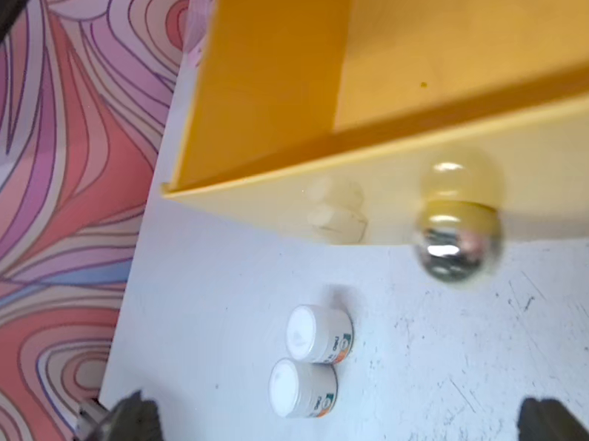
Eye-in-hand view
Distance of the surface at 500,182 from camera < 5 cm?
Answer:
nope
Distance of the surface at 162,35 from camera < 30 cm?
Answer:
nope
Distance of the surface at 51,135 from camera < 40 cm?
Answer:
nope
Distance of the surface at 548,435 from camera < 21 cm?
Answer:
yep
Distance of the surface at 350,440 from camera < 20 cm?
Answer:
nope
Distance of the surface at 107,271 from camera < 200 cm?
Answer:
yep
